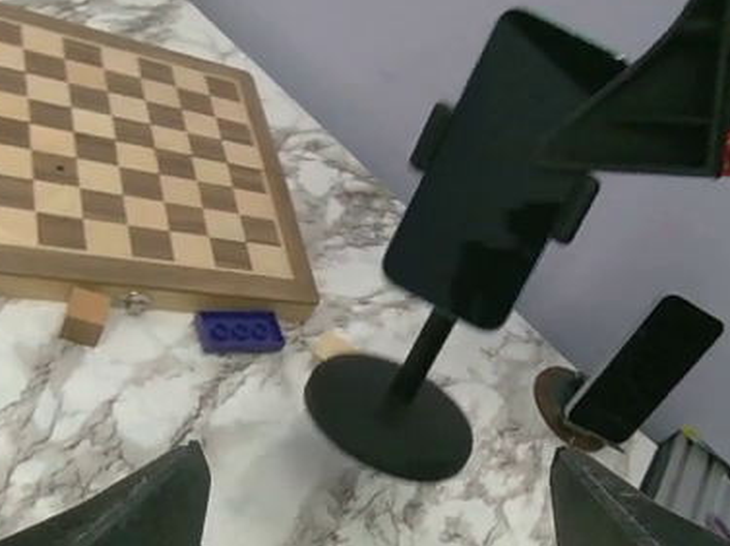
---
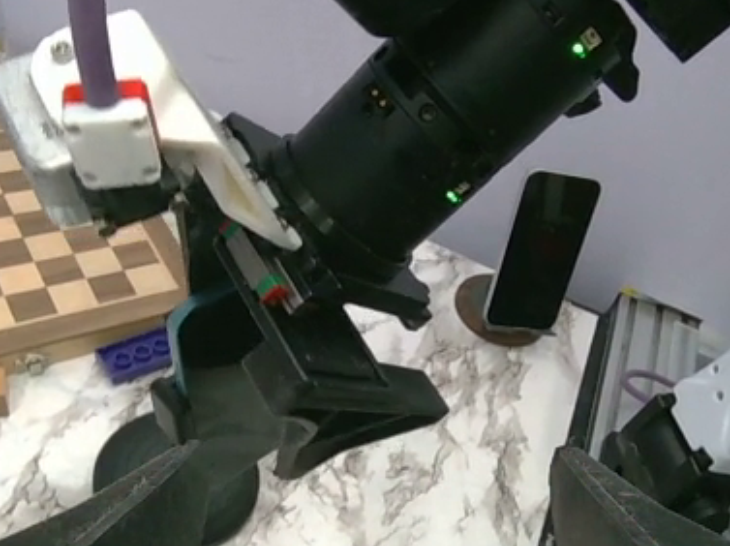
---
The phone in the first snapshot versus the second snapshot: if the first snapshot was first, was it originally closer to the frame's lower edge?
yes
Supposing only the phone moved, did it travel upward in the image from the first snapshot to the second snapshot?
yes
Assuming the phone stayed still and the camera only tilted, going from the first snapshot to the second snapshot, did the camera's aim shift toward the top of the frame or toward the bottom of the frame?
toward the bottom of the frame
